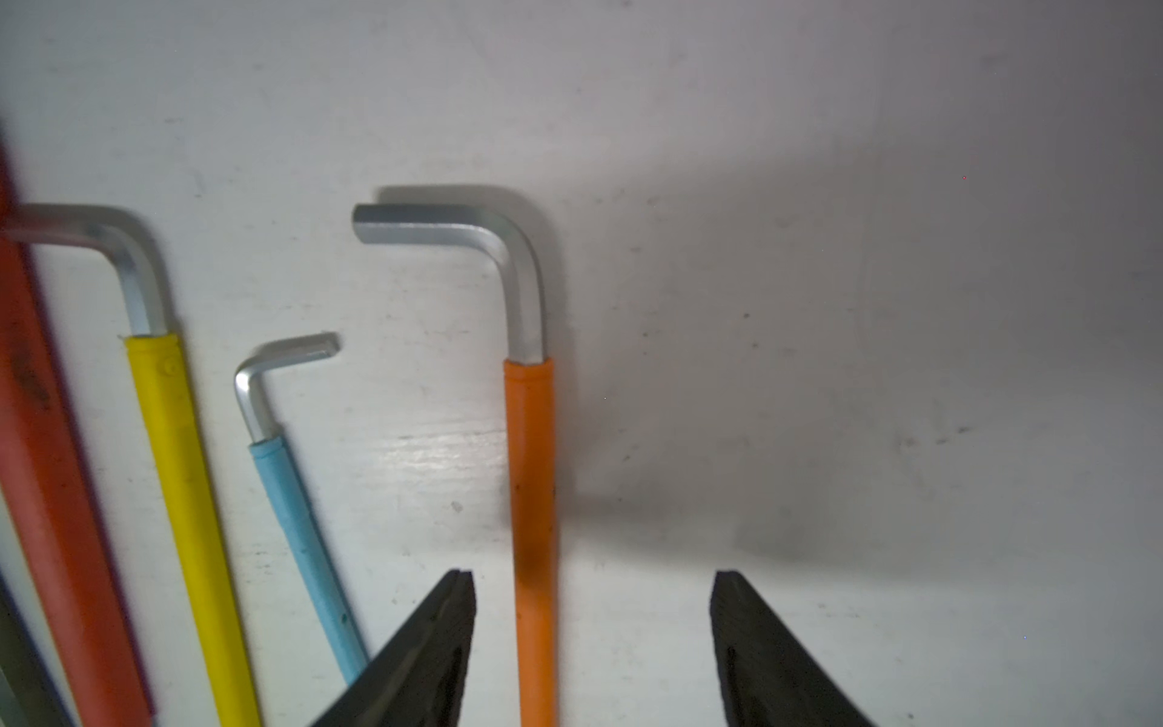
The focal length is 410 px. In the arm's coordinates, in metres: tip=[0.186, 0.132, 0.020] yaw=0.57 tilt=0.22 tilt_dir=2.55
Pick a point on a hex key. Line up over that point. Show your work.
Hex key: pixel (288, 352)
Where the gripper would land: (591, 539)
Offset right in the image ≈ -0.079 m
Offset up in the image ≈ 0.048 m
Image right, in the arm's axes = (cos(yaw), sin(yaw)) = (cos(0.57), sin(0.57)) = (0.842, 0.540)
Image up, in the arm's axes = (-sin(yaw), cos(yaw)) = (-0.540, 0.842)
Move = offset right * image right + offset up * image up = -0.079 * (0.842, 0.540) + 0.048 * (-0.540, 0.842) = (-0.092, -0.002) m
New position = tip + move = (0.186, 0.132) + (-0.092, -0.002) = (0.094, 0.130) m
Distance to move = sqrt((-0.092)^2 + (-0.002)^2) = 0.092 m
Lined up before the move (within 0.02 m)? 0.092 >= 0.02, so no
